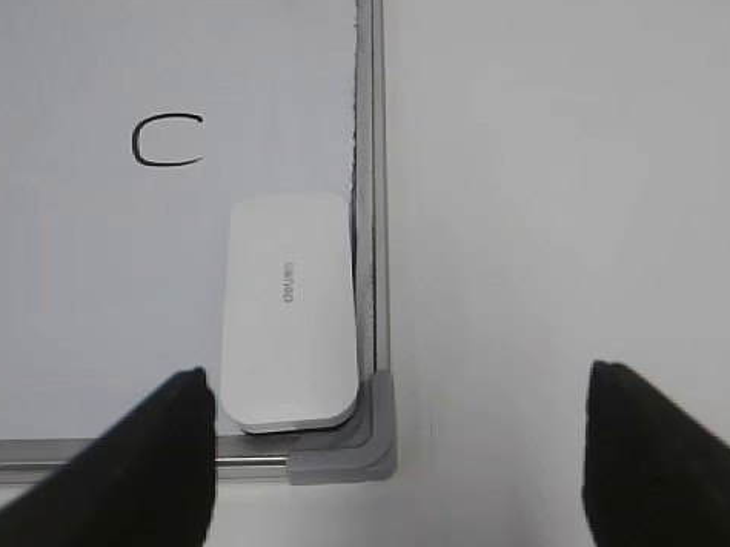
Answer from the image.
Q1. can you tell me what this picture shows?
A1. a whiteboard with a metal frame and grey plastic corner, with a black curved mark and a white eraser on it, seen between two dark gripper fingers.

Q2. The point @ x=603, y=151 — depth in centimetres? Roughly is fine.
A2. 45 cm

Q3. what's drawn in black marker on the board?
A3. a letter c shape

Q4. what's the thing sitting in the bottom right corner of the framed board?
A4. it's a white whiteboard eraser with rounded corners.

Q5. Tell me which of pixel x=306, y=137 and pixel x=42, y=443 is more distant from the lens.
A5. pixel x=306, y=137

